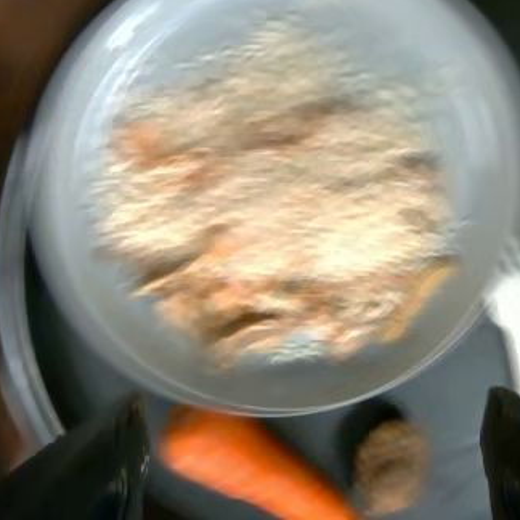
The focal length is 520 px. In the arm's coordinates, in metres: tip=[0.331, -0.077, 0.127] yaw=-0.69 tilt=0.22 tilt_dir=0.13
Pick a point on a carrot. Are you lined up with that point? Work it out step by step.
Carrot: at (223, 453)
Going straight down, the gripper lands at: (274, 237)
Error right in the image ≈ -0.022 m
Error up in the image ≈ -0.094 m
Image right, in the arm's axes = (cos(yaw), sin(yaw)) = (cos(-0.69), sin(-0.69)) = (0.771, -0.637)
Image up, in the arm's axes = (-sin(yaw), cos(yaw)) = (0.637, 0.771)
Move = error right · image right + error up · image up = -0.022 · (0.771, -0.637) + (-0.094) · (0.637, 0.771) = (-0.077, -0.058) m
New position = tip + move = (0.331, -0.077) + (-0.077, -0.058) = (0.254, -0.135) m
Distance to move = √((-0.077)² + (-0.058)²) = 0.096 m
Lined up (within 0.02 m)? 0.096 ≥ 0.02, so no
